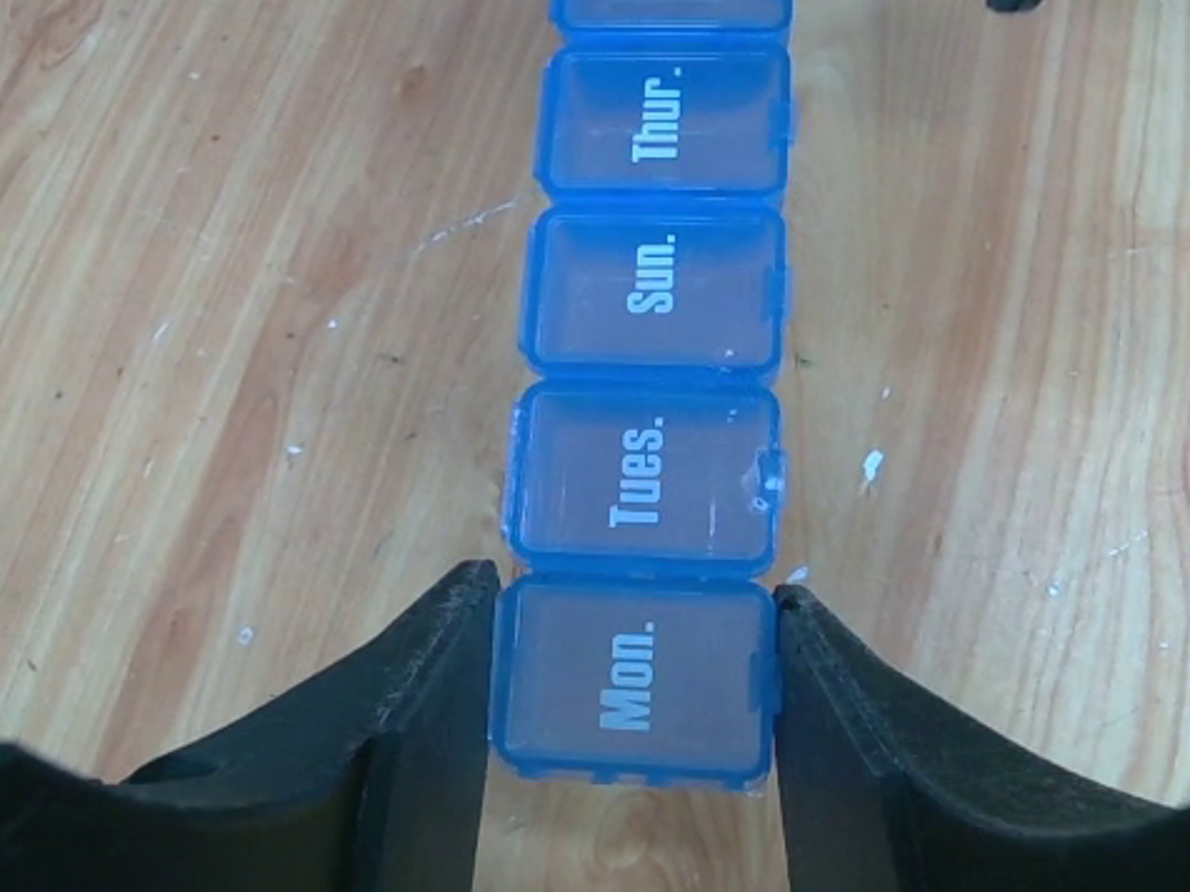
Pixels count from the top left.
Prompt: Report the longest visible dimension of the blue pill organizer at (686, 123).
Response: 3.9 centimeters

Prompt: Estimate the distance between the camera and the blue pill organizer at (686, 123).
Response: 15.0 centimeters

